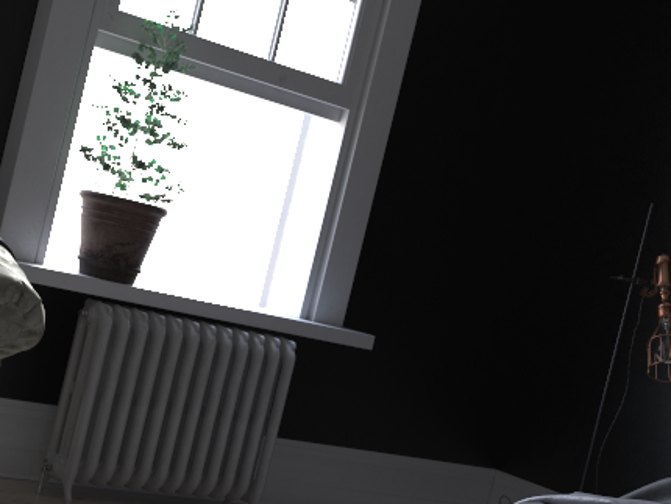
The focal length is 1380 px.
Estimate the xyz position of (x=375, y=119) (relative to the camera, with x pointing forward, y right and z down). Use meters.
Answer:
(6.51, 0.18, -0.61)

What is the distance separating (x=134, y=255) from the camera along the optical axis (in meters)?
5.61

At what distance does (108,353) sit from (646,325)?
2813 millimetres

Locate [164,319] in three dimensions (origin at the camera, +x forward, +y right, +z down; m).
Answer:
(5.66, -0.70, 0.28)

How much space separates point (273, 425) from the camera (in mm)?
6087

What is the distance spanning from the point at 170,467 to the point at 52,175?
1.36 m

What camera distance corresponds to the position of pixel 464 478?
7379 millimetres

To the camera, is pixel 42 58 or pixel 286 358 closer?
pixel 42 58

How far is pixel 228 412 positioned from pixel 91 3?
1814 millimetres

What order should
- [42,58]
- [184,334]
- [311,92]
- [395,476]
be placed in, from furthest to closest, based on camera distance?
[395,476], [311,92], [184,334], [42,58]

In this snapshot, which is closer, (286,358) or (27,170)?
(27,170)

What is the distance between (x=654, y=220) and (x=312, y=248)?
1.79 m

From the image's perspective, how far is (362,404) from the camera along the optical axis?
6898 millimetres

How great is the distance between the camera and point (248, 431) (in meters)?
6.10

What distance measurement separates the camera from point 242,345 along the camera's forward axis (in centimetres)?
593

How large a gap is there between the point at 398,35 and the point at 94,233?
1.84 metres

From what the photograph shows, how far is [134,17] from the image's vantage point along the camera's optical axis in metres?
5.68

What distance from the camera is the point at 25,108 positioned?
542 centimetres

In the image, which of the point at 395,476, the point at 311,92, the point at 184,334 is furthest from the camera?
the point at 395,476

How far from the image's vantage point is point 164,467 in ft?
18.9

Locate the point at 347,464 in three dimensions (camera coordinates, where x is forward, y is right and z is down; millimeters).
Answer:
(6861, 54, 1047)

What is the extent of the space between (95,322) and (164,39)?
4.03 ft

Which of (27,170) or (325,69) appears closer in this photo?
(27,170)
